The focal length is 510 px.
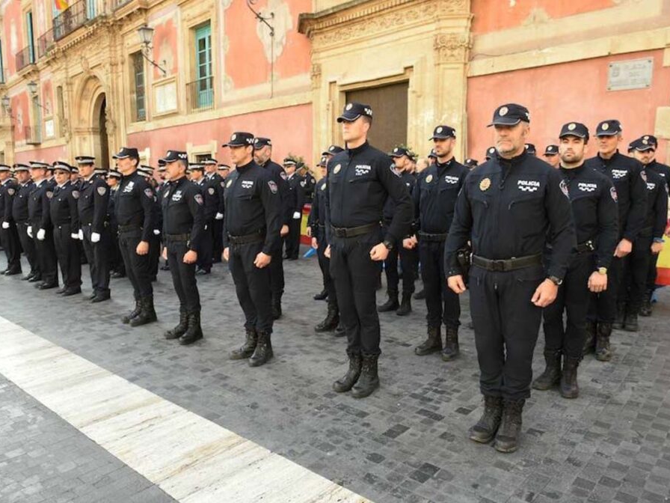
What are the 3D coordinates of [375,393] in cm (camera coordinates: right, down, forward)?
(32, 115, 418)

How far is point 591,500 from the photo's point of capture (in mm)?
2780

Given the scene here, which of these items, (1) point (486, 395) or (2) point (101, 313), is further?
(2) point (101, 313)

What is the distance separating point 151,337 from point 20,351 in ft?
4.27

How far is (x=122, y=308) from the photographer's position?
23.2ft

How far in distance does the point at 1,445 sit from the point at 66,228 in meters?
5.40

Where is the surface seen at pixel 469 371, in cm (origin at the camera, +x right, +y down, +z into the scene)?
(120, 107, 463)

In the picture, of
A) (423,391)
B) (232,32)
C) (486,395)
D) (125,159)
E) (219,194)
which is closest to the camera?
(486,395)

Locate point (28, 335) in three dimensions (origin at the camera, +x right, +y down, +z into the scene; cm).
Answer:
(-353, 97, 581)

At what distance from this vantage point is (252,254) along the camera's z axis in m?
4.85

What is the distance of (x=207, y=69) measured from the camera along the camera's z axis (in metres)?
17.1

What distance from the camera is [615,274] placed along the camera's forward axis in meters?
5.06

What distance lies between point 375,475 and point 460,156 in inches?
321

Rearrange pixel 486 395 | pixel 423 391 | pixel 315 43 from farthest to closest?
pixel 315 43, pixel 423 391, pixel 486 395

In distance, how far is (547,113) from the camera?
8.99m

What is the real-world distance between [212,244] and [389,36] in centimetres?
584

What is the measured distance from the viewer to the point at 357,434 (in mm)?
3500

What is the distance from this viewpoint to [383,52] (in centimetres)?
1134

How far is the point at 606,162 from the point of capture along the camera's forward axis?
5196 millimetres

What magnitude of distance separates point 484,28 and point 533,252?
7898 millimetres

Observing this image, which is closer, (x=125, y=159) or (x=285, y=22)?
(x=125, y=159)

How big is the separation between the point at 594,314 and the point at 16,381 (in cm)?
535

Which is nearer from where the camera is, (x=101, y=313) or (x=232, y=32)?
(x=101, y=313)
